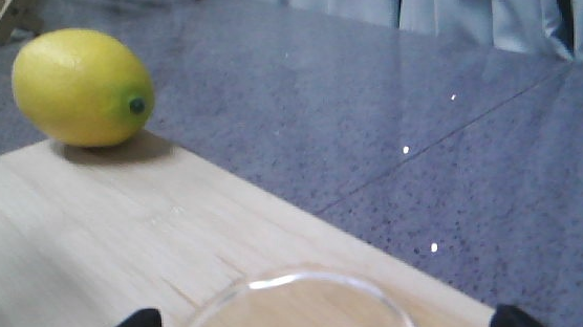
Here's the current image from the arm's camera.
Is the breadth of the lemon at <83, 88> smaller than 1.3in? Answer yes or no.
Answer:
no
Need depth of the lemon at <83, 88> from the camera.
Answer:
Roughly 10.5in.
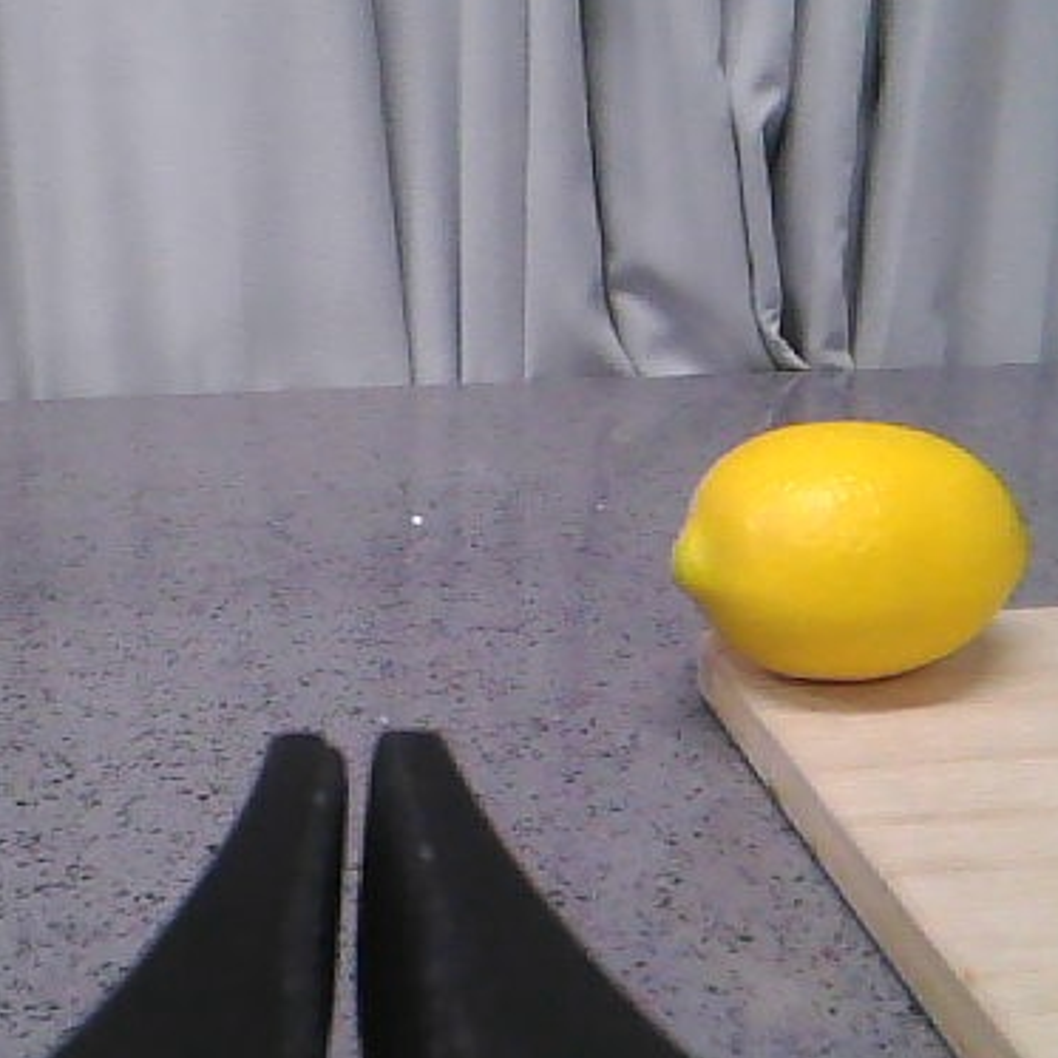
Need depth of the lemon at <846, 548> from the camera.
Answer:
Roughly 12.8in.
